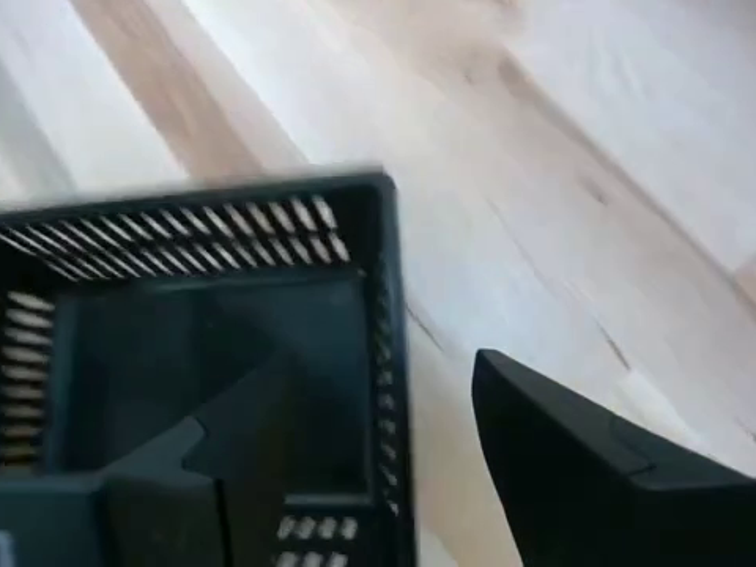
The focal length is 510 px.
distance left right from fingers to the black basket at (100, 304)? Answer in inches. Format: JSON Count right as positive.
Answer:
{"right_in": -4.3}
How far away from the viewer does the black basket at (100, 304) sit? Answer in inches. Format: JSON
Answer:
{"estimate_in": 8.4}
